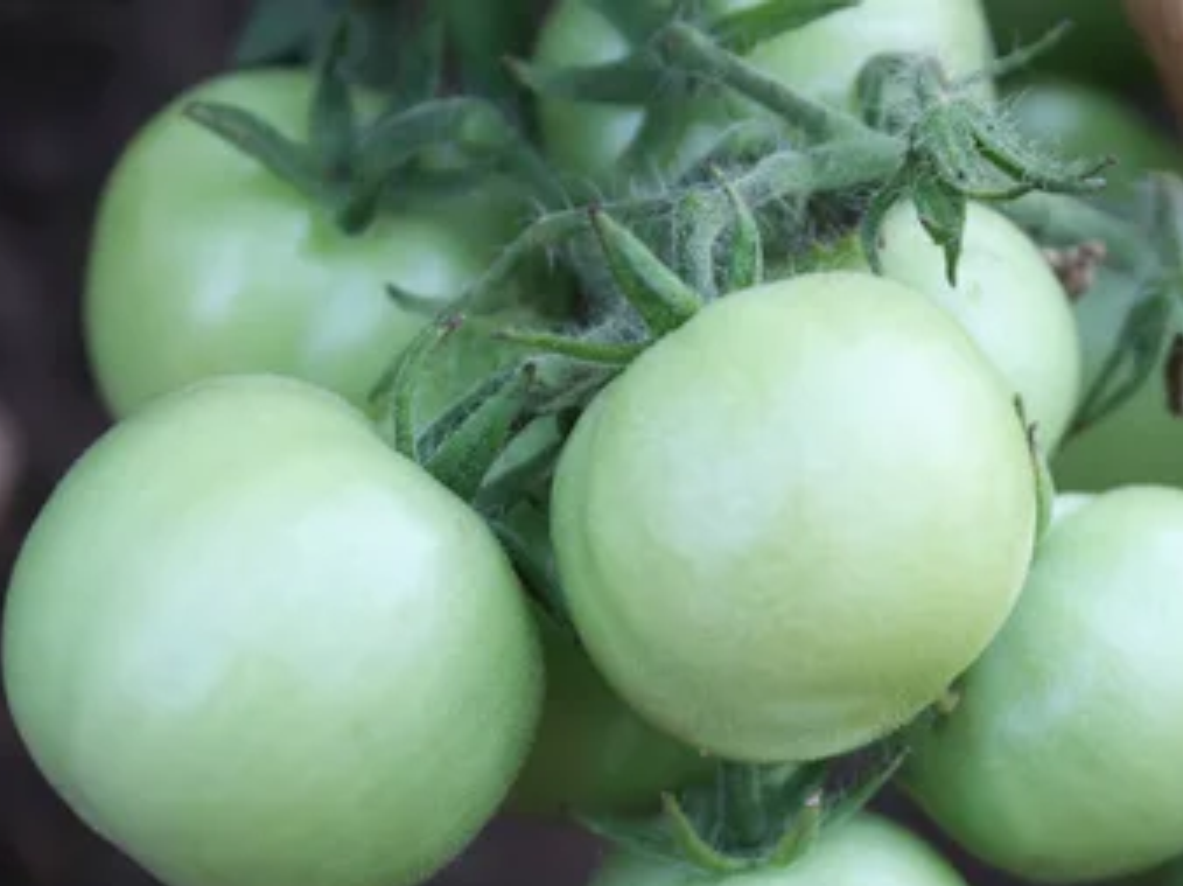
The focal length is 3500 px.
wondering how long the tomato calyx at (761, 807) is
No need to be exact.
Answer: 44mm
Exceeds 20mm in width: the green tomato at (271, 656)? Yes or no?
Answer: yes
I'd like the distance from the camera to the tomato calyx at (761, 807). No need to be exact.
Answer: 429mm
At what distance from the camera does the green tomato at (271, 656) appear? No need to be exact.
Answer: 386mm
